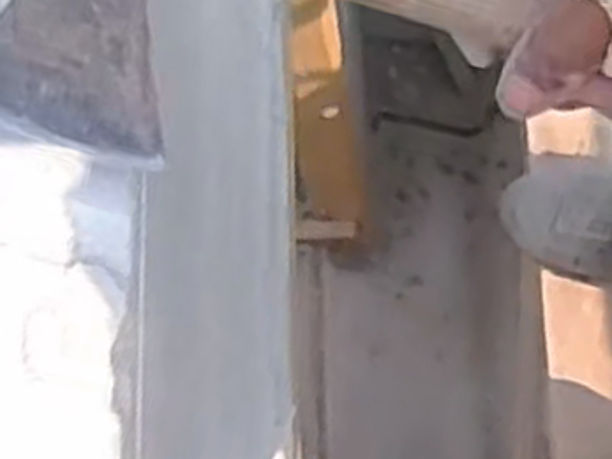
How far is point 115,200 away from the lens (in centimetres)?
49.3

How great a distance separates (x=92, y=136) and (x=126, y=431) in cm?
10.7

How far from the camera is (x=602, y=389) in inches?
50.70

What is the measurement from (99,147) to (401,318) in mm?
2400

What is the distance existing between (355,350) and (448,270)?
0.898ft

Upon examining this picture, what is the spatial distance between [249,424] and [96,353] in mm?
441

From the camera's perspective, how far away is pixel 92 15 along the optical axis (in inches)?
18.34

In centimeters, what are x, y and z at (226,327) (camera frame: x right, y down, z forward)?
(-5.5, 6.8, 90.8)

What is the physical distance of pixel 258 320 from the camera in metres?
0.92

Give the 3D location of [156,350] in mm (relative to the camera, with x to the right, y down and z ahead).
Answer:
(-101, 82, 889)

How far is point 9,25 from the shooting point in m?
0.47

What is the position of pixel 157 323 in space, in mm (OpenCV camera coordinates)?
(-101, 64, 895)

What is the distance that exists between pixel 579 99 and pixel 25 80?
0.20m

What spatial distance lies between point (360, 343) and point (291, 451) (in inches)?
77.14

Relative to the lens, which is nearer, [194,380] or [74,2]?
[74,2]

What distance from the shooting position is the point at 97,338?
1.541 ft

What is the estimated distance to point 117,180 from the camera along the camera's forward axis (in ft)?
1.62

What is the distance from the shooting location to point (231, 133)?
91.2 cm

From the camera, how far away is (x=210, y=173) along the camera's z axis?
91.2cm

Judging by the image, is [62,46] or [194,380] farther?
[194,380]
